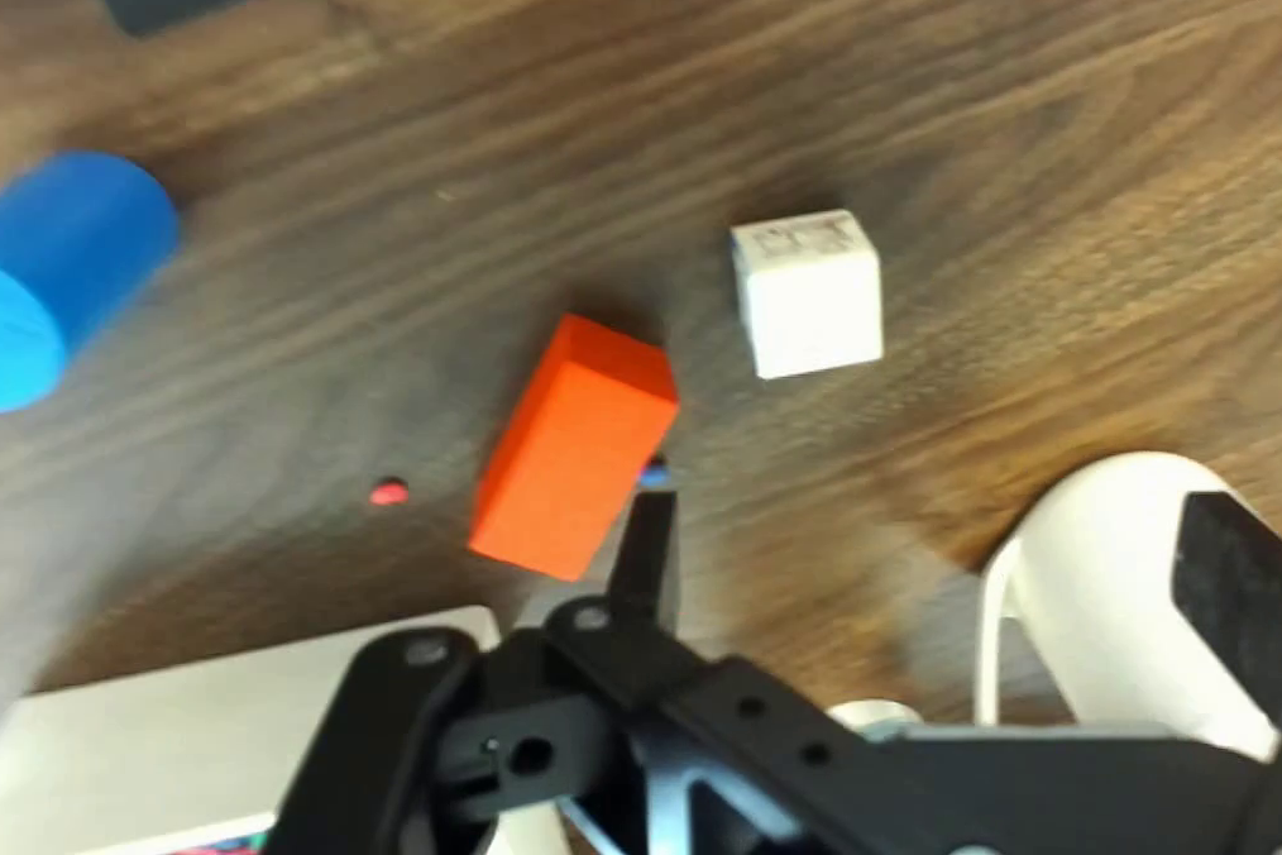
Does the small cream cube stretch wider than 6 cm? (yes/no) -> No.
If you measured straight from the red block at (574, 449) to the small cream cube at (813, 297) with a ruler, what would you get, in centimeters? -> ~6.9 cm
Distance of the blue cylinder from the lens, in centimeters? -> Roughly 16.4 cm from the viewpoint.
